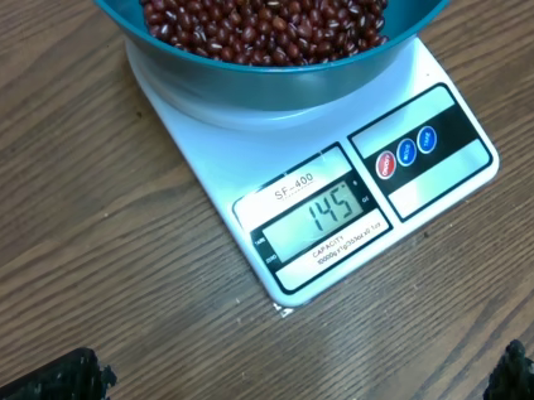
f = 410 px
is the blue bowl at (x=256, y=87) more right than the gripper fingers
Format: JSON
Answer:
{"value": false}
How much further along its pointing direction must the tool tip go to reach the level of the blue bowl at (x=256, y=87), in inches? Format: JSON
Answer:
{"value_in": 3.6}
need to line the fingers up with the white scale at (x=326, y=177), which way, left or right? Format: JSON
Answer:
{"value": "right"}
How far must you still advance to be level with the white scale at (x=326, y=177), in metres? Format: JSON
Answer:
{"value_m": 0.139}
